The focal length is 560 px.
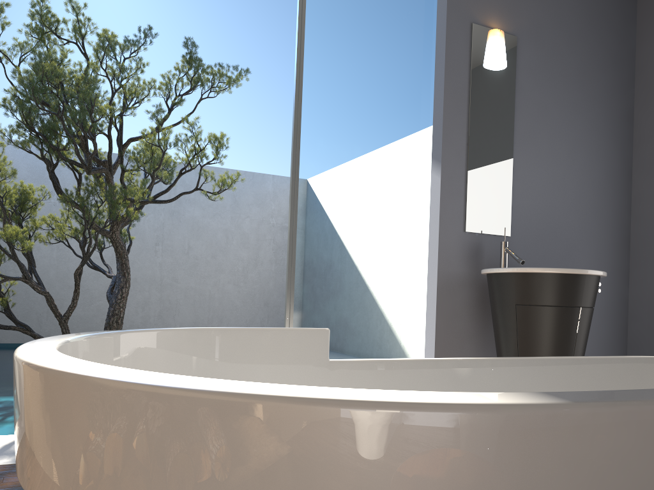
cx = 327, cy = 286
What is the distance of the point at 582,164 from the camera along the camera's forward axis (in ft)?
12.6

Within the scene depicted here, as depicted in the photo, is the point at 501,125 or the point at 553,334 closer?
the point at 553,334

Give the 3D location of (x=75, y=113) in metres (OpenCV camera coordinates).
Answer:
(-1.85, -1.26, 4.15)

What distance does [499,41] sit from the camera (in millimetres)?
3449

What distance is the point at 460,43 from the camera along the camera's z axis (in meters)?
3.39

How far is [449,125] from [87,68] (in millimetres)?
3038

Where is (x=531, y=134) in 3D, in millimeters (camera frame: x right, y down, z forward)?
(1318, -973, 3636)

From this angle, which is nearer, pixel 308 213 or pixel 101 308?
pixel 308 213

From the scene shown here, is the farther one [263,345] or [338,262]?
[338,262]

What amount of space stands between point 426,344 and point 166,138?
2.72 metres

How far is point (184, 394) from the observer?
1.40 ft

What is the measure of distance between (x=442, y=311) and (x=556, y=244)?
1017 millimetres

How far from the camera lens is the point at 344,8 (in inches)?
125

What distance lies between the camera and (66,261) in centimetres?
790

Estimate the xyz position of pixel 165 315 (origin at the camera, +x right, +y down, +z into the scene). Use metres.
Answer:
(-2.43, 0.44, 8.48)

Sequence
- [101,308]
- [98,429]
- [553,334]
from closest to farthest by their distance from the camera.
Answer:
[98,429] < [553,334] < [101,308]

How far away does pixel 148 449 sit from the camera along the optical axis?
1.44 feet

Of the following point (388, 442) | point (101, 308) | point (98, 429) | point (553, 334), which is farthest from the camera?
point (101, 308)

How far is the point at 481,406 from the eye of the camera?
408 mm

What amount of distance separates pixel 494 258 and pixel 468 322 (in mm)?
444

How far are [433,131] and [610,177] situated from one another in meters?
1.46

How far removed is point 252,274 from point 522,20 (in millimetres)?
6167

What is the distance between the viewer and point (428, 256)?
3408 millimetres
